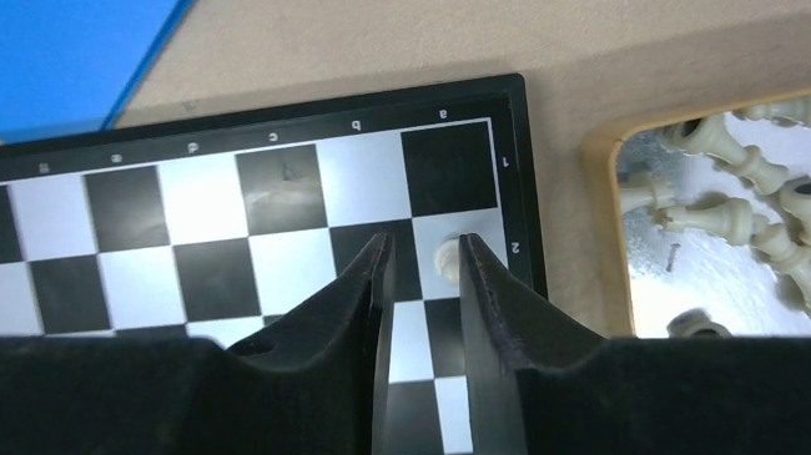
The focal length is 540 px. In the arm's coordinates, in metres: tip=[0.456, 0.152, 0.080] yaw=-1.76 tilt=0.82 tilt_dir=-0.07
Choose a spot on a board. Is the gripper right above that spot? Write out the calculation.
Board: pixel (170, 229)
Going straight down, the gripper lands at: (443, 220)
Offset right in the picture ≈ -0.105 m
Offset up in the picture ≈ -0.005 m
Picture right, in the arm's axes = (cos(yaw), sin(yaw)) = (cos(-1.76), sin(-1.76)) = (-0.188, -0.982)
Picture up, in the arm's axes = (-sin(yaw), cos(yaw)) = (0.982, -0.188)
Move = offset right · picture right + offset up · picture up = -0.105 · (-0.188, -0.982) + (-0.005) · (0.982, -0.188) = (0.015, 0.104) m
New position = tip + move = (0.456, 0.152) + (0.015, 0.104) = (0.471, 0.256) m
Distance to move = √(0.015² + 0.104²) = 0.105 m
Lined up (within 0.02 m)? 0.105 ≥ 0.02, so no
